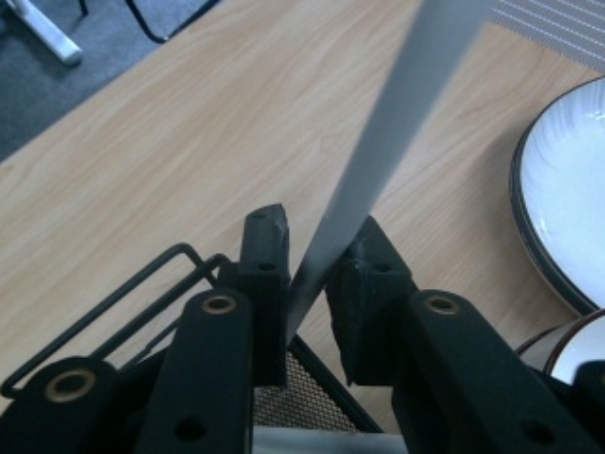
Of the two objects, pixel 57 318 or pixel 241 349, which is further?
pixel 57 318

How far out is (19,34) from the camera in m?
1.381

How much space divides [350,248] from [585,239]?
0.719 ft

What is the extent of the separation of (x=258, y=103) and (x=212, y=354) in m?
0.298

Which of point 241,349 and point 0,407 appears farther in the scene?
point 0,407

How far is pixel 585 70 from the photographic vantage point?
0.319 metres

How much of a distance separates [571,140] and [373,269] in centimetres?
25.3

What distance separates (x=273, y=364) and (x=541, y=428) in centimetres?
4.5

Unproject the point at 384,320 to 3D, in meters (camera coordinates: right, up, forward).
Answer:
(0.016, -0.018, 0.080)

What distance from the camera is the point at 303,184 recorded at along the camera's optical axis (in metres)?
0.295

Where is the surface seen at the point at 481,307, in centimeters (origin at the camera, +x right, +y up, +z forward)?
(10.4, -4.7, 24.9)

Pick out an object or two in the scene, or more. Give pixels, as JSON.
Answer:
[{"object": "flat grey utensil handle", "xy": [382, 142]}]

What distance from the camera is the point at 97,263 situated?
0.914ft

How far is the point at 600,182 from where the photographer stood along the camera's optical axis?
0.263 metres

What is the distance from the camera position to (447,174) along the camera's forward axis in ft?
0.950

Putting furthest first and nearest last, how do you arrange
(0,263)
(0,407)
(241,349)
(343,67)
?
1. (343,67)
2. (0,263)
3. (0,407)
4. (241,349)

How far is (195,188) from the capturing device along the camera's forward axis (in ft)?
0.984

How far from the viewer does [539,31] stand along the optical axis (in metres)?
0.339
